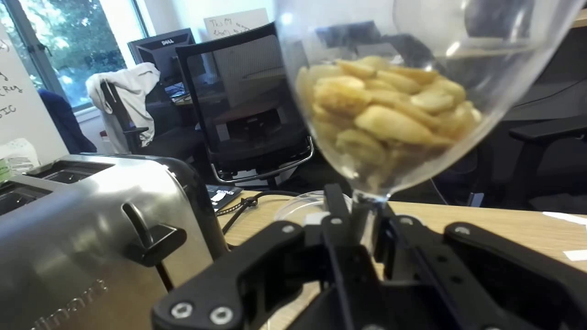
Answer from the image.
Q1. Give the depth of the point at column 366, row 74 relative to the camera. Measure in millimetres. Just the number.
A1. 95

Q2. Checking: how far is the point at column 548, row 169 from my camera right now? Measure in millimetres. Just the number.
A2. 1057

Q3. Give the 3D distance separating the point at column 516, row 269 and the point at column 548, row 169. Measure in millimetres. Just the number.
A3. 1202

